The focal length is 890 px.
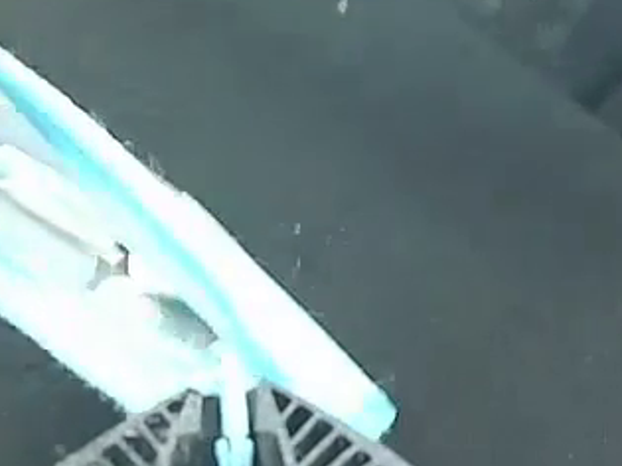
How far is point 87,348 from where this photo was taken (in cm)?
16.4

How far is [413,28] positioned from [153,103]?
160 millimetres

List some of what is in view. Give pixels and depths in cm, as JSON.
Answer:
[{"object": "pouch", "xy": [93, 273], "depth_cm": 16.6}]

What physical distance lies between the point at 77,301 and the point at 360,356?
19.6 centimetres

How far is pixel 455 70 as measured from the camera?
469mm

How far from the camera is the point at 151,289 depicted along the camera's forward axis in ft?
0.525

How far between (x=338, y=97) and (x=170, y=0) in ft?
0.308

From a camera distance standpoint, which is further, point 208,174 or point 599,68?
point 599,68

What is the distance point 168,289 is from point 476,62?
0.355 m

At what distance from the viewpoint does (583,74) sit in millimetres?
540

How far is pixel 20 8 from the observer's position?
401 millimetres

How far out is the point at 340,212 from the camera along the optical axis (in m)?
0.388

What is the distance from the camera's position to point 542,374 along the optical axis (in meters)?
0.371

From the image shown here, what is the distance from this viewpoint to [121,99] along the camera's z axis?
0.387m

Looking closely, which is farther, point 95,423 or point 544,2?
point 544,2

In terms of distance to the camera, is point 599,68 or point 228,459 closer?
point 228,459

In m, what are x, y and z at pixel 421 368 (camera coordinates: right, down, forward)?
(0.044, 0.054, 0.355)

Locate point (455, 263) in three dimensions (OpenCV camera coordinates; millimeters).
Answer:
(63, 13, 392)
